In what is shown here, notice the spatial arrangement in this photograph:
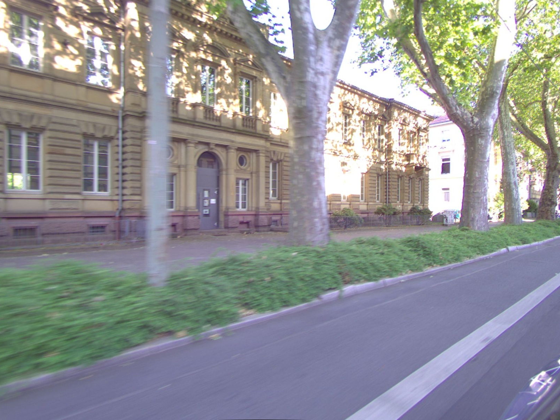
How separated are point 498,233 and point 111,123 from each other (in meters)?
15.9

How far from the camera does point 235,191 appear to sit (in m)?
18.3

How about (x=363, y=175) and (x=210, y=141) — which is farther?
(x=363, y=175)

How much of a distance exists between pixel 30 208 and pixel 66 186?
1405 mm

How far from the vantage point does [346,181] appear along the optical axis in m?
27.0

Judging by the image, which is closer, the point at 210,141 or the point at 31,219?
the point at 31,219

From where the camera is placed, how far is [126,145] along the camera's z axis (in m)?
14.2

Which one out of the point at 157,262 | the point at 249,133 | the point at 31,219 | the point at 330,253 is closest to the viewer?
the point at 330,253

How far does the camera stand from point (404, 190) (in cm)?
3205

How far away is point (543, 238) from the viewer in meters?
17.1

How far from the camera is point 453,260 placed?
32.1 feet

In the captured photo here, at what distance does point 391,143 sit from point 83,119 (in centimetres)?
2435

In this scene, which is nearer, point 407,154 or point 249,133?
point 249,133

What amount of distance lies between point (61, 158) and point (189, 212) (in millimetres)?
5498

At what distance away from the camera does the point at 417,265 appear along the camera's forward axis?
330 inches

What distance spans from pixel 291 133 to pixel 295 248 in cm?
217

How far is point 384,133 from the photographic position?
30.3 m

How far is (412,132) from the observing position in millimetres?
33519

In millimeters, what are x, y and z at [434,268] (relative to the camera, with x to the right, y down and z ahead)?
(3738, 1369, 8631)

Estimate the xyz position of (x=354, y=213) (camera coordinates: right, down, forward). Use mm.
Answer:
(4706, 217, 22253)

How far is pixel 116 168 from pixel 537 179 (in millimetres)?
85254

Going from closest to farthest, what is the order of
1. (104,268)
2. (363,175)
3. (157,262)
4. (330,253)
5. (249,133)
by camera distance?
(330,253) < (104,268) < (157,262) < (249,133) < (363,175)

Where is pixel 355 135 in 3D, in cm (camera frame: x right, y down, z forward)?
(585, -555, 2718)
